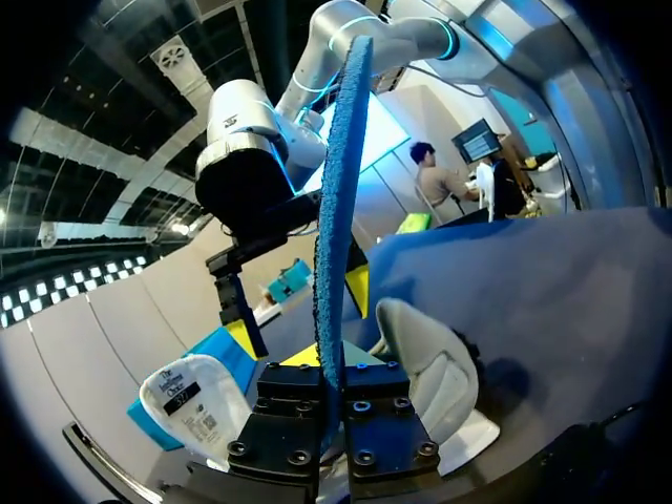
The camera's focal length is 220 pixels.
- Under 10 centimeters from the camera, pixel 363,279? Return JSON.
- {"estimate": false}
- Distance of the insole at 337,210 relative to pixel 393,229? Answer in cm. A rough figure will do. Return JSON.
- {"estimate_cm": 214}
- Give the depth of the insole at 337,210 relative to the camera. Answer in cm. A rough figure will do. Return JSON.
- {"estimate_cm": 6}
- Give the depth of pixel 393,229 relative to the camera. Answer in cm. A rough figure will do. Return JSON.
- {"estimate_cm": 211}
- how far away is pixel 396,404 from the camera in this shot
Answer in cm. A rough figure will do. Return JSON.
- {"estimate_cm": 6}
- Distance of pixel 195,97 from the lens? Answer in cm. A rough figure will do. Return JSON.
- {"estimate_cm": 349}
